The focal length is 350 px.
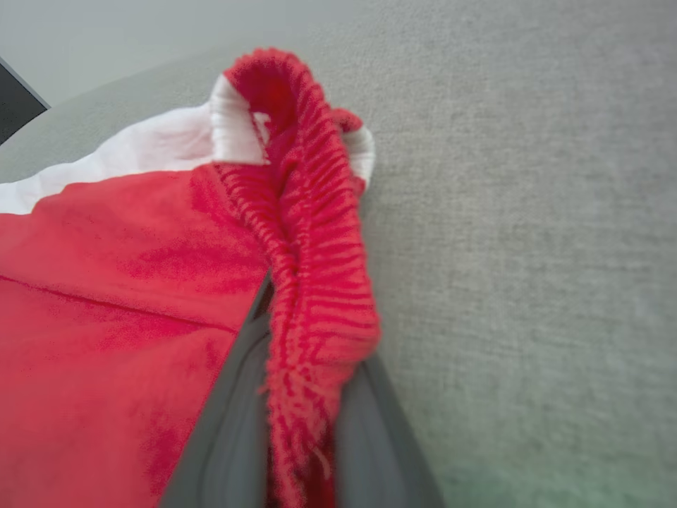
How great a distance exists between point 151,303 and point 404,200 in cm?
8.7

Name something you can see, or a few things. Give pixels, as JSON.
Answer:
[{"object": "ribbed red waistband", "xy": [314, 267]}]

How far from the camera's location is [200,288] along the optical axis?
10.8cm

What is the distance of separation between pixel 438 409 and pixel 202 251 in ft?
0.276

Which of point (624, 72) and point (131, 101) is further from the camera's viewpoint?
point (131, 101)

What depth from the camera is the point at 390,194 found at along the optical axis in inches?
4.46

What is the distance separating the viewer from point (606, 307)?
0.077 m

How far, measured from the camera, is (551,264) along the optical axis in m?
0.086

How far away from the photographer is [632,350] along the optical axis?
7.1cm

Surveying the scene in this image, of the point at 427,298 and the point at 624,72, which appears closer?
the point at 427,298

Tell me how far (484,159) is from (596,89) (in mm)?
44

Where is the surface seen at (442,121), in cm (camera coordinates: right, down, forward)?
(3.7, -4.8, 12.7)

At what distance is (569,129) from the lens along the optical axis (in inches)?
4.23

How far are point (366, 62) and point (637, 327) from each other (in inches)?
6.16

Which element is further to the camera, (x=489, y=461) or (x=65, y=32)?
(x=65, y=32)

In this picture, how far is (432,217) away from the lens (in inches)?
4.07

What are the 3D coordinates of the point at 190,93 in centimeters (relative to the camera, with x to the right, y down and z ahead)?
(-10.6, -11.6, 23.9)

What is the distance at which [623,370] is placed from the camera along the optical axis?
70 millimetres
